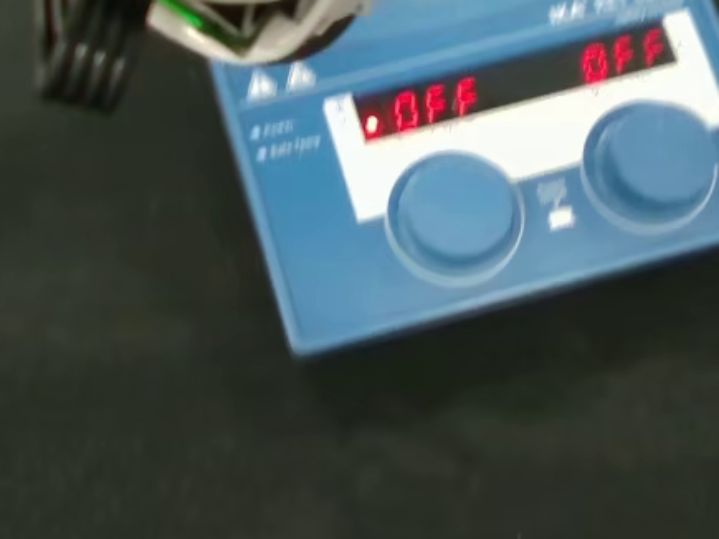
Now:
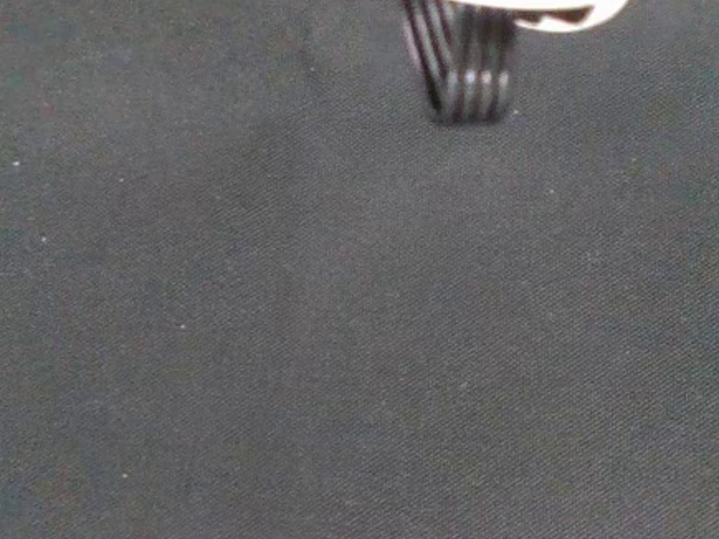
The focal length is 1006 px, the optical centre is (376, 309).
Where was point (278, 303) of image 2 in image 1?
out of view
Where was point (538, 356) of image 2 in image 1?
out of view
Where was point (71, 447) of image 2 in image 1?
out of view
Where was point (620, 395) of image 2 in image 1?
out of view
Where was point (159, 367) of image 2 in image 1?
out of view
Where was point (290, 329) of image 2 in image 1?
out of view
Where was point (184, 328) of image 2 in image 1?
out of view
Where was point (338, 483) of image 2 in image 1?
out of view
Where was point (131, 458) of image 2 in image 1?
out of view
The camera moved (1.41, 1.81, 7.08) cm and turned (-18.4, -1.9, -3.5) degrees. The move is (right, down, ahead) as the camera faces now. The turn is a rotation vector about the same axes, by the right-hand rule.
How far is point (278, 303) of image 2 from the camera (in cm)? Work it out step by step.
Same point in image 1: out of view, so can't triangulate
Depth ≈ 21.9 cm
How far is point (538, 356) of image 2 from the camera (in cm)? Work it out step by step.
Same point in image 1: out of view, so can't triangulate
Depth ≈ 21.6 cm
